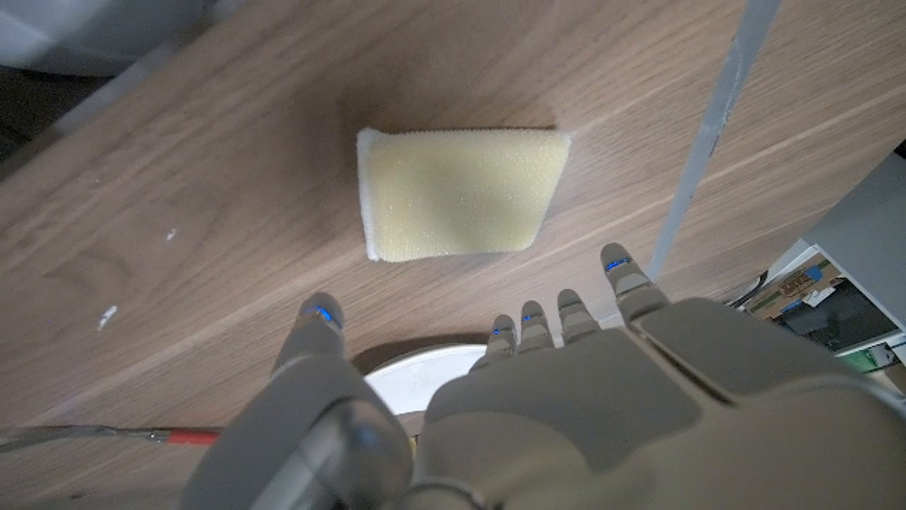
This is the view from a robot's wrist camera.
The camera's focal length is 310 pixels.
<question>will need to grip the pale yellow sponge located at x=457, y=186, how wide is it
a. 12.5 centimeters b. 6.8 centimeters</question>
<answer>b.</answer>
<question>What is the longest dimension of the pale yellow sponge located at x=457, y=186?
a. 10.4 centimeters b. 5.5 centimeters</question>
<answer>a.</answer>
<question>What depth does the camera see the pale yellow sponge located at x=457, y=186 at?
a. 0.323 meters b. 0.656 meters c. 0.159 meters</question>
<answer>c.</answer>
